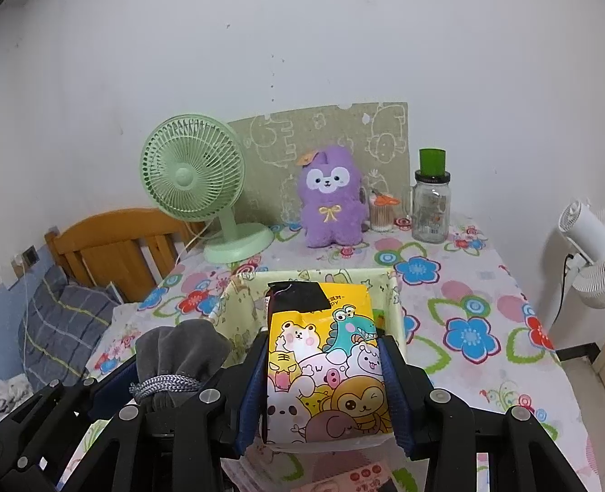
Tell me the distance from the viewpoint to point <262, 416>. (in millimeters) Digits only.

88

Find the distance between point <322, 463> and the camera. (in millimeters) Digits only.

205

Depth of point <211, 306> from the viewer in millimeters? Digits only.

459

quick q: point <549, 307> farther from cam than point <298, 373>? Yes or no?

yes

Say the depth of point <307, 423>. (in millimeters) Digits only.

83

